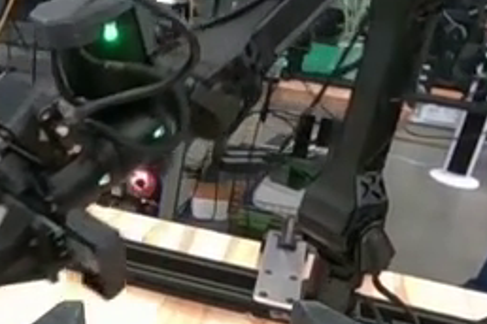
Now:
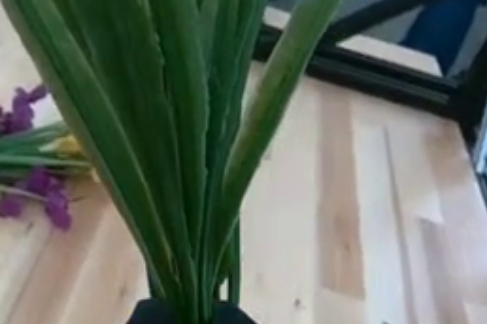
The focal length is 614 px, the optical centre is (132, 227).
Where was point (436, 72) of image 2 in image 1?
out of view
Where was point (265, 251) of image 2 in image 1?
out of view
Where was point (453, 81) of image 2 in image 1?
out of view
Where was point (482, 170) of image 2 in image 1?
out of view
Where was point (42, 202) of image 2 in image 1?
out of view
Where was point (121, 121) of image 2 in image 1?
moved
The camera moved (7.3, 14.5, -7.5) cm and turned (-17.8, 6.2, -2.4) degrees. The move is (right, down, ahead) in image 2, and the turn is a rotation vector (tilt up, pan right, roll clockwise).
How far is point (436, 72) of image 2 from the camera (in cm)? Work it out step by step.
Same point in image 1: out of view, so can't triangulate
Depth ≈ 81.6 cm
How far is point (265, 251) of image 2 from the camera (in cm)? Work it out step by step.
Same point in image 1: out of view, so can't triangulate
Depth ≈ 49.4 cm
